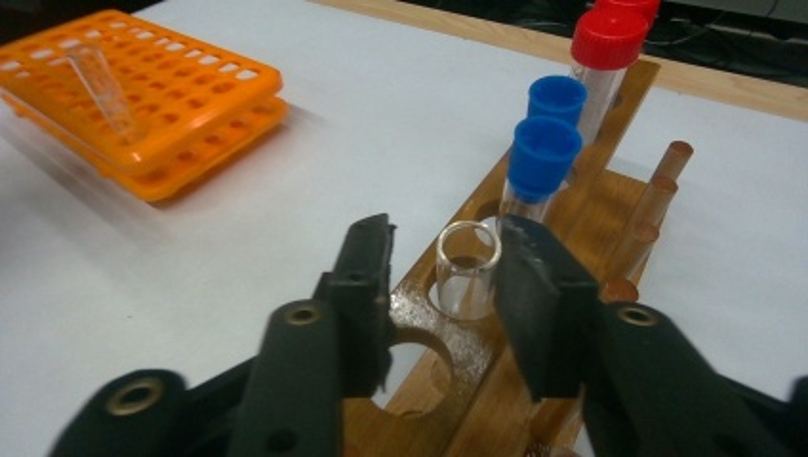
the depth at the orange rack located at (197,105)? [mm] 282
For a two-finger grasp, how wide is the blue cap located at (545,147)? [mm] 14
